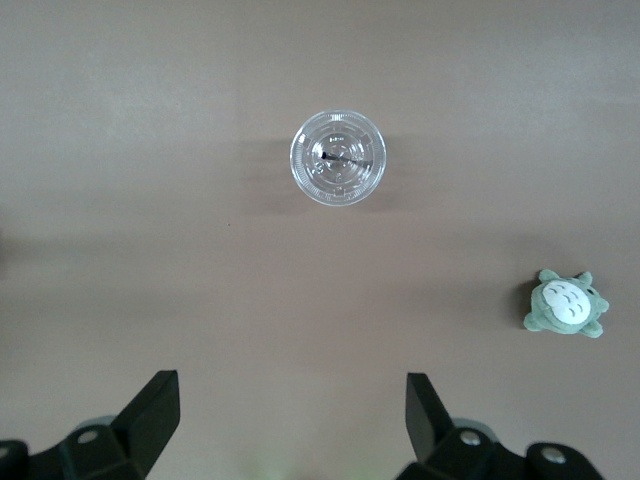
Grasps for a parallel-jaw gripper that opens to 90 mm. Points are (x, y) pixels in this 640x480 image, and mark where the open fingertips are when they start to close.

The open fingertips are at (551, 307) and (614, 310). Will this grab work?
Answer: No

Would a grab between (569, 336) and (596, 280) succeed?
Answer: Yes

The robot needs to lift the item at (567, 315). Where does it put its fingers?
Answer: [[568, 275], [576, 334]]

